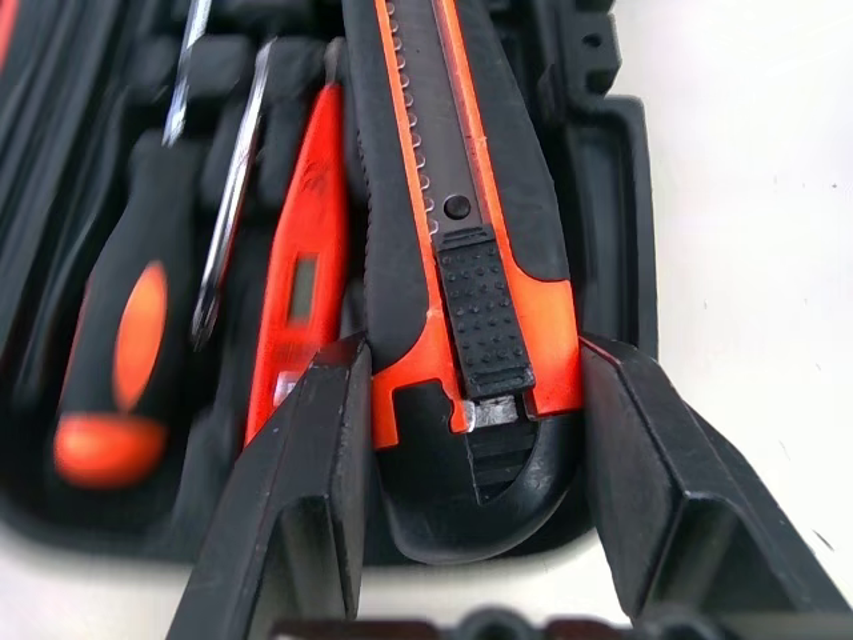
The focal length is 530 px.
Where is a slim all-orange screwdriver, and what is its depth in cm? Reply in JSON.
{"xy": [299, 280], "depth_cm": 12.1}
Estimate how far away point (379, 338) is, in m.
0.087
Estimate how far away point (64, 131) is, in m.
0.131
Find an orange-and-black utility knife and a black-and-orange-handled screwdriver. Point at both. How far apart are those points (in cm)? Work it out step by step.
Orange-and-black utility knife: pixel (460, 280), depth ≈ 8.7 cm
Black-and-orange-handled screwdriver: pixel (128, 320), depth ≈ 11.6 cm
Gap in the image plane ≈ 7.2 cm
Depth gap = 11.6 - 8.7 = 2.9 cm
Distance = √(gap in the image plane² + depth gap²) = √(7.2² + 2.9²) = 7.8 cm
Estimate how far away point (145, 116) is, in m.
0.143
